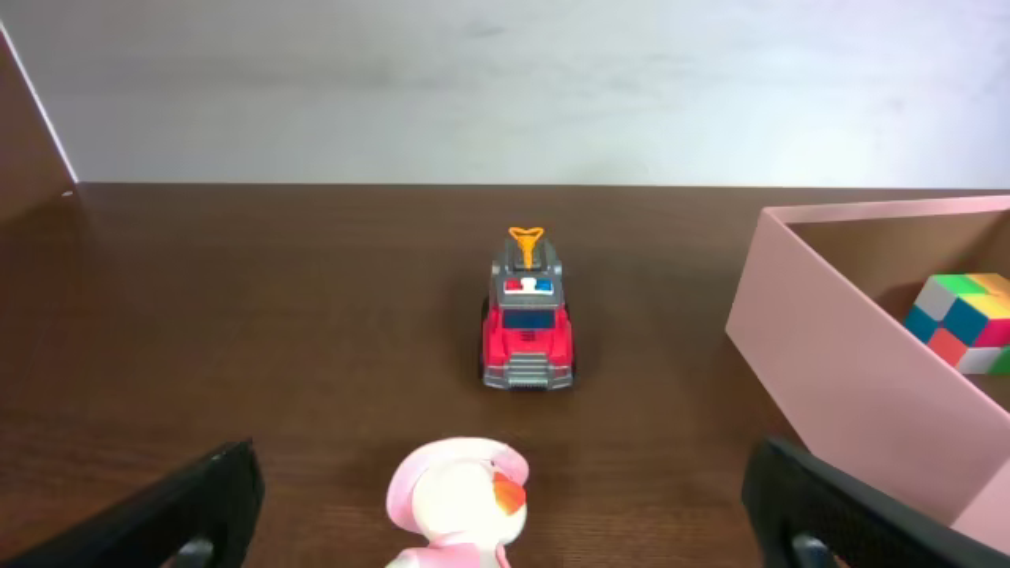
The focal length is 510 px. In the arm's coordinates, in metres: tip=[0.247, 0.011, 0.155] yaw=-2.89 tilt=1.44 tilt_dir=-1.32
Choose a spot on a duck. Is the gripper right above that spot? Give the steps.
Duck: pixel (458, 497)
Where the gripper would land: below the image
Error right in the image ≈ -0.020 m
Error up in the image ≈ 0.078 m
Image right, in the arm's axes = (cos(yaw), sin(yaw)) = (cos(-2.89), sin(-2.89)) = (-0.969, -0.249)
Image up, in the arm's axes = (-sin(yaw), cos(yaw)) = (0.249, -0.969)
Move = error right × image right + error up × image up = -0.020 × (-0.969, -0.249) + 0.078 × (0.249, -0.969) = (0.039, -0.071) m
Goal = tip + move = (0.247, 0.011) + (0.039, -0.071) = (0.286, -0.060) m
Distance to move = √(0.039² + (-0.071)²) = 0.081 m
Lined up (within 0.02 m)? 0.081 ≥ 0.02, so no
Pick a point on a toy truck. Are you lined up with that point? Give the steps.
Toy truck: pixel (531, 322)
Where the gripper would land: below the image
Error right in the image ≈ 0.016 m
Error up in the image ≈ 0.194 m
Image right, in the arm's axes = (cos(yaw), sin(yaw)) = (cos(-2.89), sin(-2.89)) = (-0.969, -0.249)
Image up, in the arm's axes = (-sin(yaw), cos(yaw)) = (0.249, -0.969)
Move = error right × image right + error up × image up = 0.016 × (-0.969, -0.249) + 0.194 × (0.249, -0.969) = (0.033, -0.192) m
Goal = tip + move = (0.247, 0.011) + (0.033, -0.192) = (0.280, -0.181) m
Distance to move = √(0.033² + (-0.192)²) = 0.195 m
Lined up (within 0.02 m)? 0.195 ≥ 0.02, so no
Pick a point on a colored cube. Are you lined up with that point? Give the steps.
Colored cube: pixel (965, 316)
Where the gripper would land: below the image
Error right in the image ≈ 0.304 m
Error up in the image ≈ 0.208 m
Image right, in the arm's axes = (cos(yaw), sin(yaw)) = (cos(-2.89), sin(-2.89)) = (-0.969, -0.249)
Image up, in the arm's axes = (-sin(yaw), cos(yaw)) = (0.249, -0.969)
Move = error right × image right + error up × image up = 0.304 × (-0.969, -0.249) + 0.208 × (0.249, -0.969) = (-0.243, -0.277) m
Goal = tip + move = (0.247, 0.011) + (-0.243, -0.277) = (0.004, -0.266) m
Distance to move = √((-0.243)² + (-0.277)²) = 0.368 m
Lined up (within 0.02 m)? 0.368 ≥ 0.02, so no
